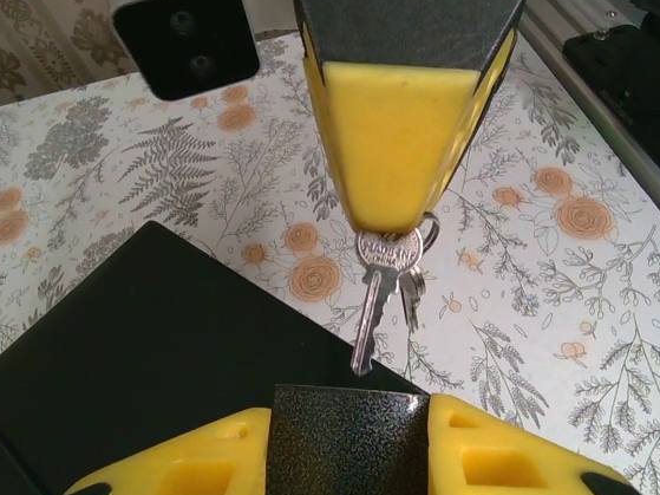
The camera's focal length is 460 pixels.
(1) By what amount is the surface at [611, 163] deeper than the surface at [227, 436]? Report lengths in cm. Roughly is fine.
Solution: About 28 centimetres.
(2) depth from camera for the black speckled padlock at [351, 476]
Report lengths in cm. Roughly is fine.
Solution: Its depth is about 8 centimetres.
(3) Depth to the key at [368, 311], please. Report lengths in cm. Roughly is fine.
Solution: 10 centimetres, roughly.
(4) Hey, which is nearer the camera, the surface at [58, 106] or the surface at [365, 329]?
Solution: It's the surface at [365, 329].
(5) From this vantage point, how far off is the surface at [385, 477]? Report lengths in cm. Roughly is fine.
Solution: The camera is 8 centimetres from the surface at [385, 477].
(6) Pick the farther one: the surface at [74, 45] or the surface at [174, 291].
Solution: The surface at [74, 45] is deeper.
